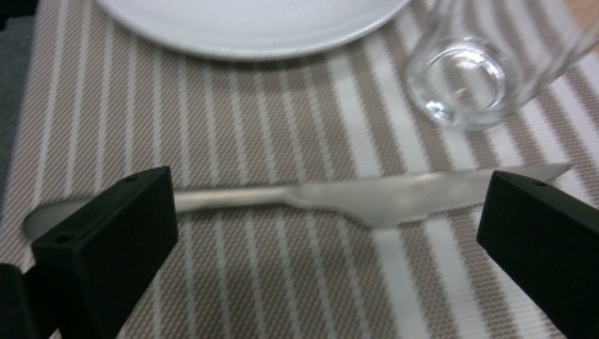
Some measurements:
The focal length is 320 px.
The silver knife @ <368, 200> is how far from the camera in inches? Use a full sentence.
The photo places the silver knife @ <368, 200> at a depth of 5.2 in.
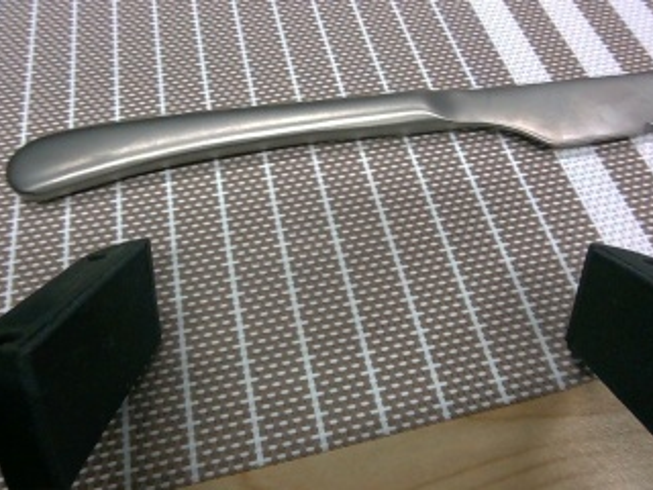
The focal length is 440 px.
The spot at pixel <349, 80> is how far from the camera in inches? Use a full sentence.
The photo places the spot at pixel <349, 80> at a depth of 5.0 in.
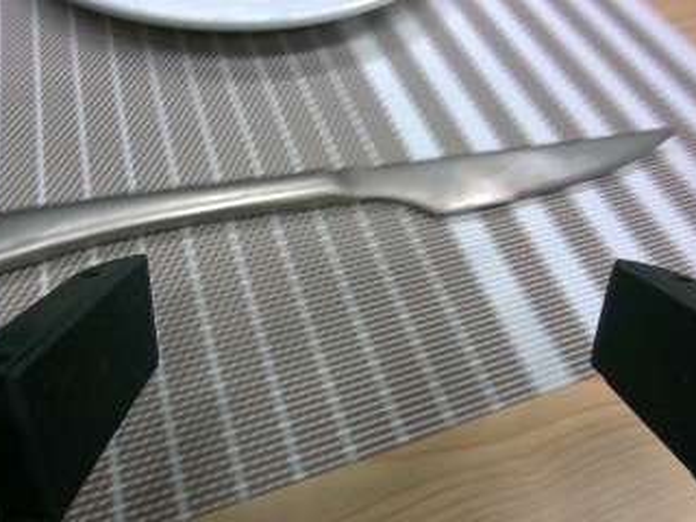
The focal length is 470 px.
The spot at pixel <336, 414> is how far from the camera in inches? Use a full sentence.
The photo places the spot at pixel <336, 414> at a depth of 4.4 in.
